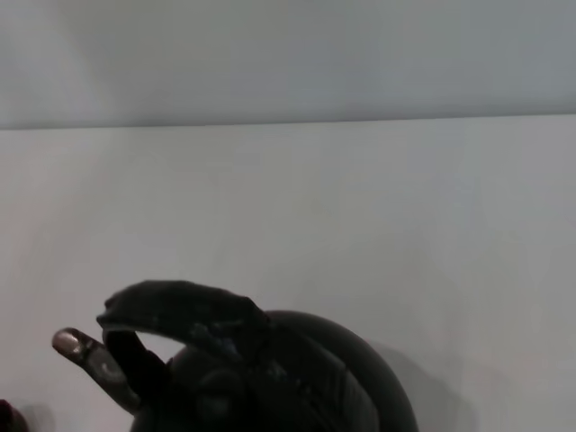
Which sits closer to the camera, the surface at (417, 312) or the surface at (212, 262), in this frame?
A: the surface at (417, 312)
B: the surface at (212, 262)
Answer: A: the surface at (417, 312)
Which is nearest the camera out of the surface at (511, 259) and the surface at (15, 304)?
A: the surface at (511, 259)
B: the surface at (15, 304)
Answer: A: the surface at (511, 259)
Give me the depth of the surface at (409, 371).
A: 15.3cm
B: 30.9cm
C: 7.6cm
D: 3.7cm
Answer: B: 30.9cm
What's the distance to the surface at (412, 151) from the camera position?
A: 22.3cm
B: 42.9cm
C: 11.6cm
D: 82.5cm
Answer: B: 42.9cm
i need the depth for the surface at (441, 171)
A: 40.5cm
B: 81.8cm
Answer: A: 40.5cm
